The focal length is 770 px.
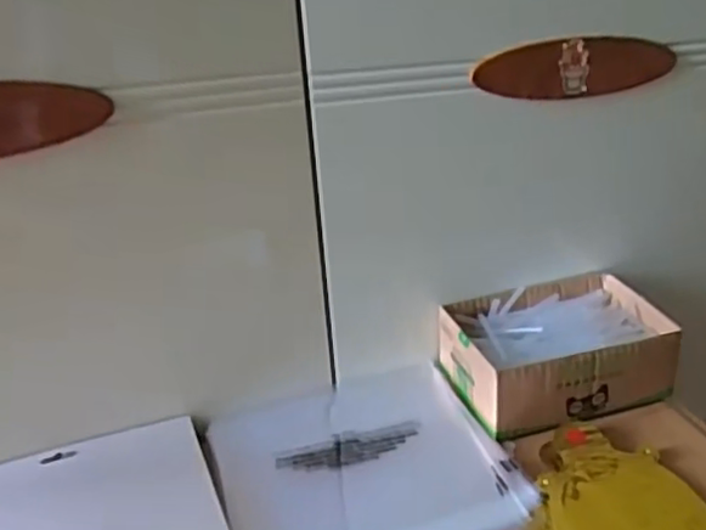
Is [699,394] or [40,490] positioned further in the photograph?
[699,394]

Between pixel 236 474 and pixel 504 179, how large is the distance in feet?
1.264

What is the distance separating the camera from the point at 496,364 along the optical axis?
61.3 centimetres

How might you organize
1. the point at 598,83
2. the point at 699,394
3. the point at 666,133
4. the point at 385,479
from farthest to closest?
the point at 699,394, the point at 666,133, the point at 598,83, the point at 385,479

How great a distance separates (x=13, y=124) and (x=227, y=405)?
0.285 m

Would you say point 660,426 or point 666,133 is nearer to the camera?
point 660,426

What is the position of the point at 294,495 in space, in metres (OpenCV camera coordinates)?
(-0.043, 0.174, 0.585)

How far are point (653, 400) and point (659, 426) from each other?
0.120 feet

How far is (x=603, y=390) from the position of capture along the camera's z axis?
63.8 cm

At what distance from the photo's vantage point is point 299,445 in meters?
0.643

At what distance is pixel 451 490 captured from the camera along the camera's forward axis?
576 millimetres

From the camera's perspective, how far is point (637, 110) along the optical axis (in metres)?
0.745

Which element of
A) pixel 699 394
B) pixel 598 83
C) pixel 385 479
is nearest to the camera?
pixel 385 479

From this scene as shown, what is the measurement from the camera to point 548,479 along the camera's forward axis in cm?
57.3

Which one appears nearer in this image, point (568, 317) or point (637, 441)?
point (637, 441)

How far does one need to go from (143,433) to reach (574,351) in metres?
0.365

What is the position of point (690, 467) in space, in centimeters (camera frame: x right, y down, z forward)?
(27.0, 16.2, 57.6)

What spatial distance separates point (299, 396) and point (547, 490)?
248mm

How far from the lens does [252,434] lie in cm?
65.9

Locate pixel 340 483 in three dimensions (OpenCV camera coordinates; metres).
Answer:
(-0.009, 0.169, 0.596)

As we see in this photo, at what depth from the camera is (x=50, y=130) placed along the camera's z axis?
55.1 cm

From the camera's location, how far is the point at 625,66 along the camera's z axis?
0.658 metres

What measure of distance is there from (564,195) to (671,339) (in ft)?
0.655
